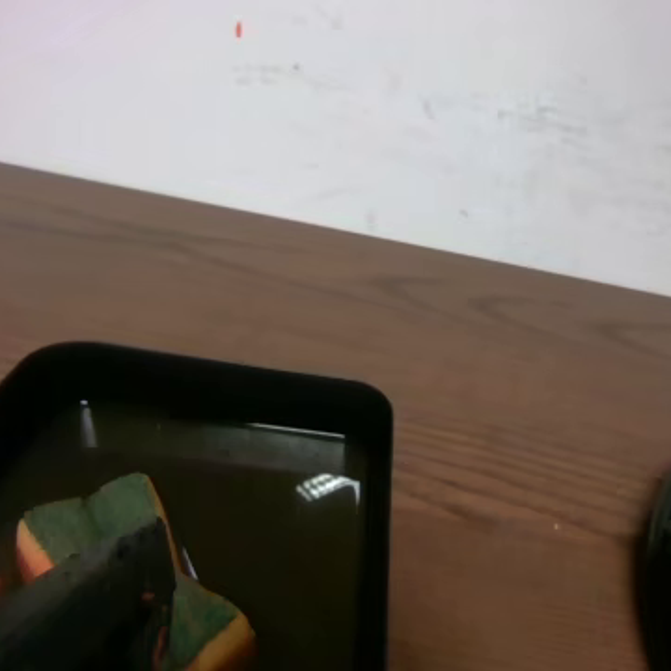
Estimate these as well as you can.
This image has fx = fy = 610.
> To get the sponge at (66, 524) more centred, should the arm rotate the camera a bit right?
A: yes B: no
B
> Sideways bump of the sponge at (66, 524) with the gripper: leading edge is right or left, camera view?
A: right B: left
B
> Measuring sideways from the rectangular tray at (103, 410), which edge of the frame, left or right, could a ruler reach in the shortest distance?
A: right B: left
B
